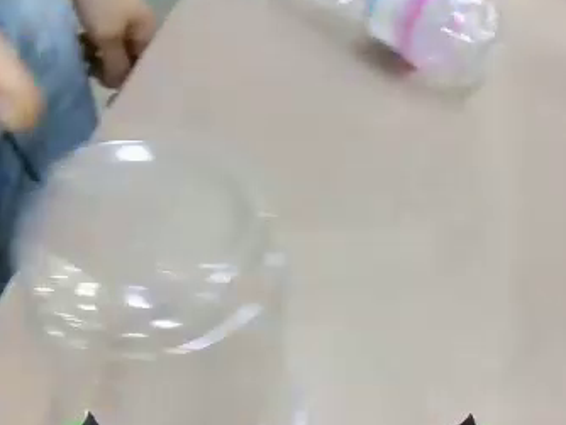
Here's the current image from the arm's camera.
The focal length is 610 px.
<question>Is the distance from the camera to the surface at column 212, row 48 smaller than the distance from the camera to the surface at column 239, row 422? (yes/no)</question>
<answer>no</answer>
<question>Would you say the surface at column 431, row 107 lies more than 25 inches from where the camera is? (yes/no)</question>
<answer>no</answer>
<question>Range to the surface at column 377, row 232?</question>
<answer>approximately 10.4 inches</answer>
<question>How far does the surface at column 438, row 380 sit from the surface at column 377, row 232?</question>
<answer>approximately 2.8 inches</answer>
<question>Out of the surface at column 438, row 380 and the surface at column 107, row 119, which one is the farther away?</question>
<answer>the surface at column 107, row 119</answer>
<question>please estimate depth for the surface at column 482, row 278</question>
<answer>approximately 10.0 inches</answer>
